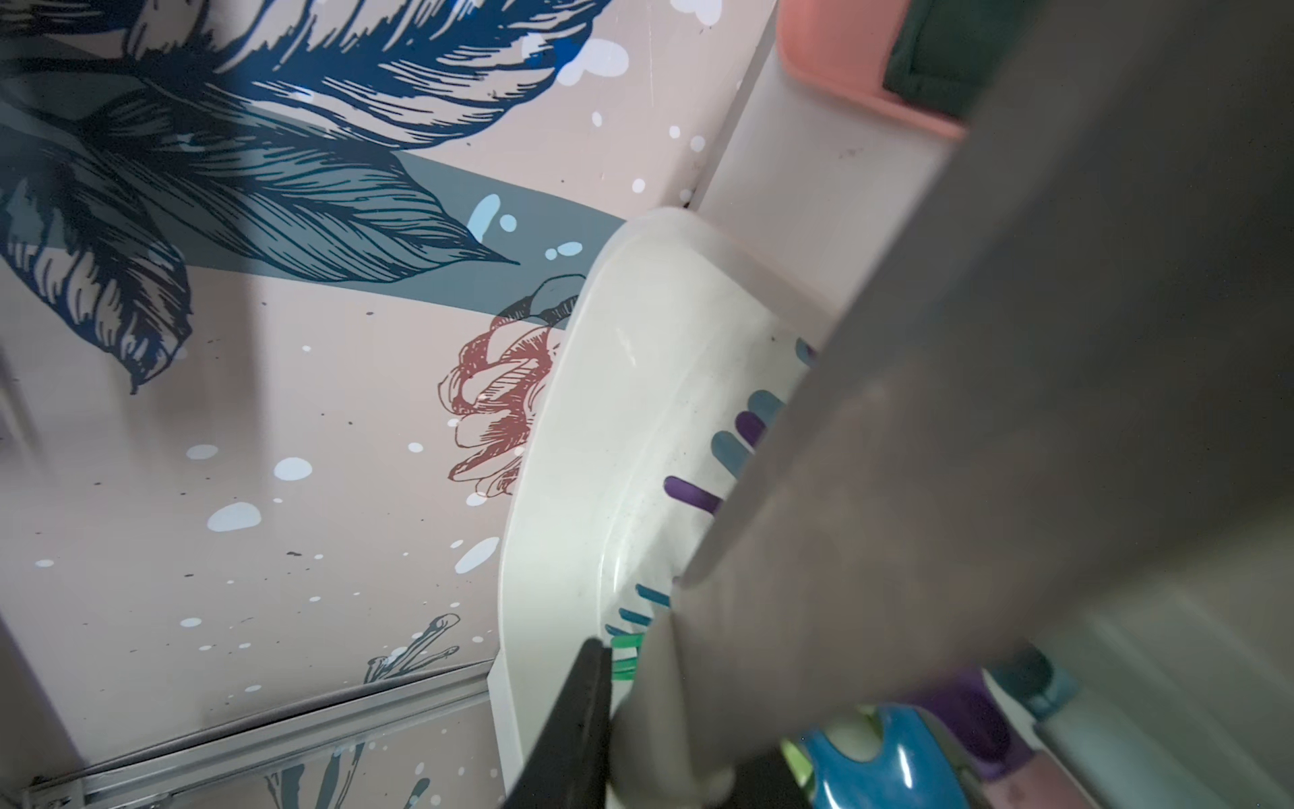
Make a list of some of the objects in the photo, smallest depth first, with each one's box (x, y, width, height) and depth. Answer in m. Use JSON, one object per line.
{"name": "dark green cloth", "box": [884, 0, 158, 118], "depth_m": 0.143}
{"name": "pink plastic tray", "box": [777, 0, 188, 140], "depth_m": 0.178}
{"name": "white plastic basket", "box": [489, 209, 343, 579], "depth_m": 0.240}

